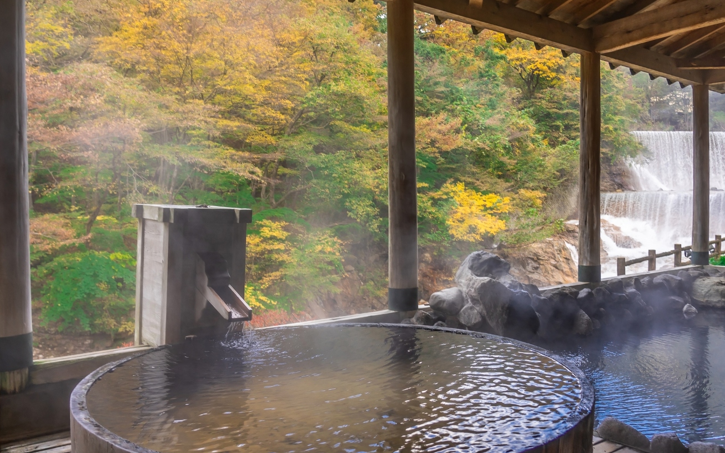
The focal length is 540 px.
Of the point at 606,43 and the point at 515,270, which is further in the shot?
the point at 515,270

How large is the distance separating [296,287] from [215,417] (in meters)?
5.62

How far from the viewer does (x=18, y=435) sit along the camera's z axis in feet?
8.59

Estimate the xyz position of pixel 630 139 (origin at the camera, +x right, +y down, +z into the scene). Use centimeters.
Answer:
(618, -202, 1211)

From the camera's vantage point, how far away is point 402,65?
4018 millimetres

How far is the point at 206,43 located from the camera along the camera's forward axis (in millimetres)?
6282

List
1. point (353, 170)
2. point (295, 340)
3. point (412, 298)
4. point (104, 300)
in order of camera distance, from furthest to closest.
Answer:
point (353, 170) > point (104, 300) > point (412, 298) > point (295, 340)

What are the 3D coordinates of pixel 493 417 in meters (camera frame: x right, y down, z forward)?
(0.41, 0.59, 1.64)

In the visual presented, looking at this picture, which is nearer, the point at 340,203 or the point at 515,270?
the point at 340,203

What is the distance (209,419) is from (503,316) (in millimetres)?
3182

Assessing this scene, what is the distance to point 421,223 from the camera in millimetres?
8608

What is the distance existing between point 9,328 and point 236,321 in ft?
3.55

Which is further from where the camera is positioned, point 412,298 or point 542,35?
point 542,35

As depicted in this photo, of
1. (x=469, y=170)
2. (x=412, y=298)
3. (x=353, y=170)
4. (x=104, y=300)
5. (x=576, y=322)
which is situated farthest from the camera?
(x=469, y=170)

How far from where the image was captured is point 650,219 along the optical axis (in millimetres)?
14281

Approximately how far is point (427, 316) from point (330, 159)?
3764 millimetres

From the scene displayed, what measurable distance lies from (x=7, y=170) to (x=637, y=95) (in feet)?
58.1

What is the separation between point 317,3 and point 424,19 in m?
2.44

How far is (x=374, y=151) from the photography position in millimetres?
7674

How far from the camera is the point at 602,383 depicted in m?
3.61

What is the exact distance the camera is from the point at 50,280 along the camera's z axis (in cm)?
589

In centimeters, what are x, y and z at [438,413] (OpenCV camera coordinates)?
(24, 59, 168)

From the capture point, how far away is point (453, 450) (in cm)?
139
